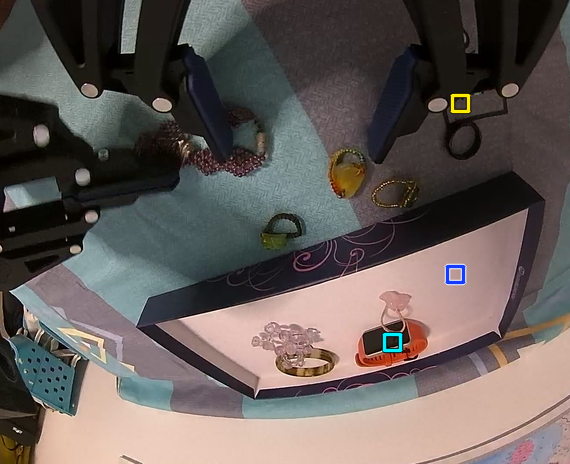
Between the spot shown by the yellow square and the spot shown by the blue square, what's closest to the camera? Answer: The spot shown by the yellow square sits closer.
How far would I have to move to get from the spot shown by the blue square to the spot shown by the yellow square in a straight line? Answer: Close to 0.126 metres.
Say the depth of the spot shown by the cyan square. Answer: It's about 0.195 metres away.
